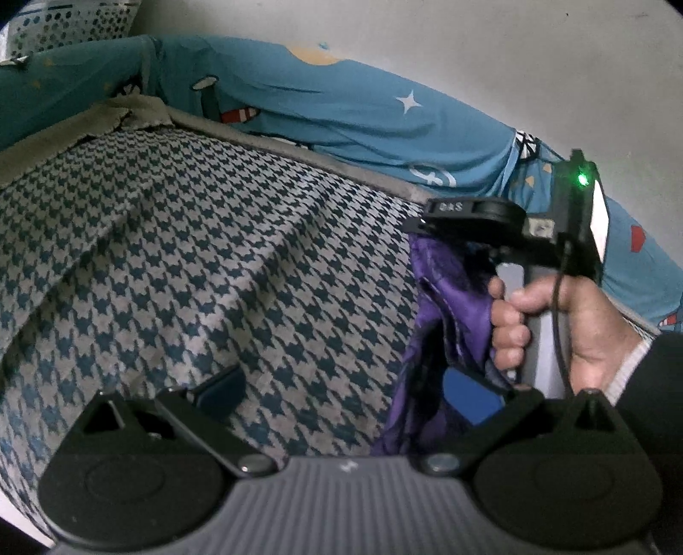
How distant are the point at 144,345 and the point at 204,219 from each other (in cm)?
15.7

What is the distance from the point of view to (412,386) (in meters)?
0.199

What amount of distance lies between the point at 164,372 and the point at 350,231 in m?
0.242

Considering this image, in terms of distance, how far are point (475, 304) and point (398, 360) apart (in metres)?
0.074

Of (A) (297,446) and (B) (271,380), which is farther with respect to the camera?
(B) (271,380)

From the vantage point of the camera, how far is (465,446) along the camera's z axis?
6.0cm

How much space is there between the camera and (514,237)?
0.210 meters

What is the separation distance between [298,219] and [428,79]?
385mm

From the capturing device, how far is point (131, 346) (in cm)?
16.9

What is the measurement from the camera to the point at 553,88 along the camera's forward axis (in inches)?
16.03

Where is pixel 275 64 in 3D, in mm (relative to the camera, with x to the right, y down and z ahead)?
(-121, -377, 418)

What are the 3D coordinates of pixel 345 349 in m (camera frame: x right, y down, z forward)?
(-0.002, 0.041, 0.234)

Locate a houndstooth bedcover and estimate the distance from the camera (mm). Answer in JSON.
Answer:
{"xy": [222, 265], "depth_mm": 254}

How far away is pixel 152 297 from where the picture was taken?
0.203m

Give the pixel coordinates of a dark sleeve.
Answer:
(653, 384)

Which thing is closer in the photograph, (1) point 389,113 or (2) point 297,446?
(2) point 297,446

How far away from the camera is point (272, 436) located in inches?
6.53

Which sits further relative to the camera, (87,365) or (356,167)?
(356,167)

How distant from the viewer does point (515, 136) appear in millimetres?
425

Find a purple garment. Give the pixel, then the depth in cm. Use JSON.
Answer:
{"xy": [444, 308], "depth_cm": 24.3}
